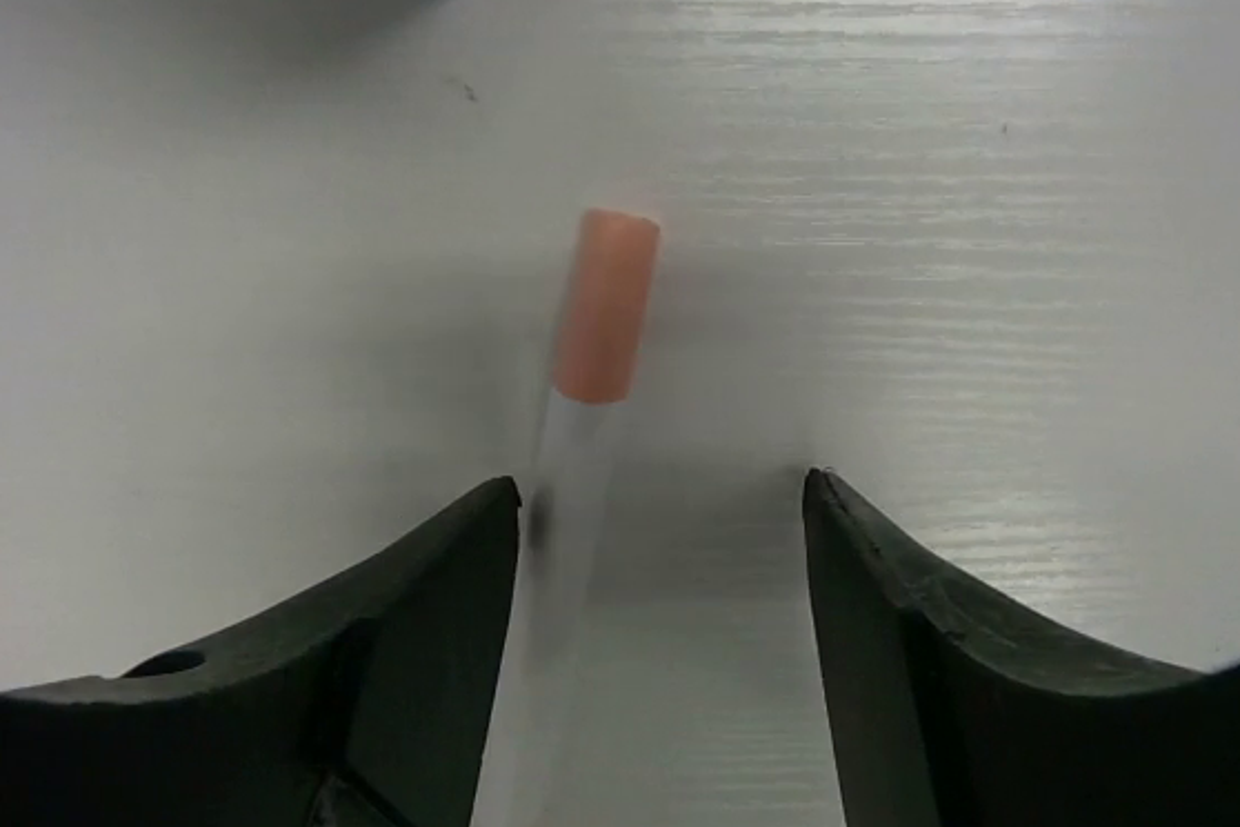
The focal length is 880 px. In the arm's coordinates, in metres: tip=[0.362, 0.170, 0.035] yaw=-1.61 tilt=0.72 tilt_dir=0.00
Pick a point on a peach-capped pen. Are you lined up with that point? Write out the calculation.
Peach-capped pen: at (610, 285)
Spot straight below the gripper: (662, 488)
Gap right in the image ~ -0.007 m
Gap up in the image ~ 0.036 m
Image right, in the arm's axes = (cos(yaw), sin(yaw)) = (cos(-1.61), sin(-1.61)) = (-0.039, -0.999)
Image up, in the arm's axes = (-sin(yaw), cos(yaw)) = (0.999, -0.039)
Move = gap right * image right + gap up * image up = -0.007 * (-0.039, -0.999) + 0.036 * (0.999, -0.039) = (0.036, 0.006) m
Goal = tip + move = (0.362, 0.170) + (0.036, 0.006) = (0.398, 0.176) m
Distance to move = sqrt(0.036**2 + 0.006**2) = 0.036 m
Lined up (within 0.02 m)? 0.036 >= 0.02, so no
